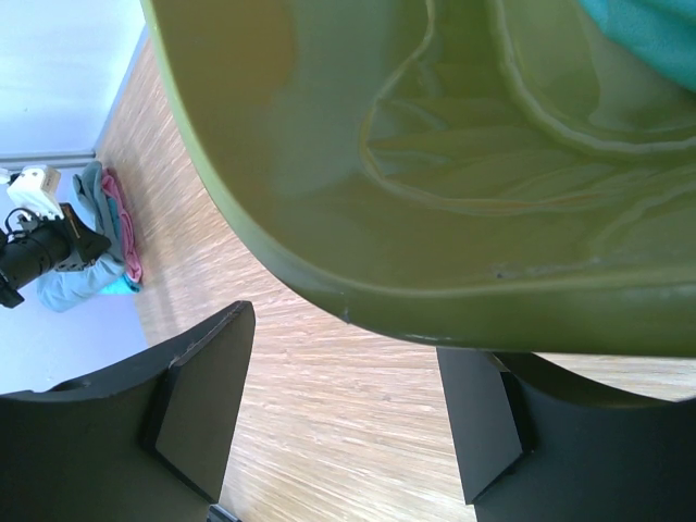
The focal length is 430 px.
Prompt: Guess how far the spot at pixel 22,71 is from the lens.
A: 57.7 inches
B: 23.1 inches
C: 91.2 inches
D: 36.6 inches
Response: B

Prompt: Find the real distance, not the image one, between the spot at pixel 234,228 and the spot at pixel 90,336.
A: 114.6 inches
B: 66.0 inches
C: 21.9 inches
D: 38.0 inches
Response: D

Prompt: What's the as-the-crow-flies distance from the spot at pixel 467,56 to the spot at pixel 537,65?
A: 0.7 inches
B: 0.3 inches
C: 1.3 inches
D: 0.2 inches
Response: C

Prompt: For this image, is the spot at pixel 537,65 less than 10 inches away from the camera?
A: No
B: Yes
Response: B

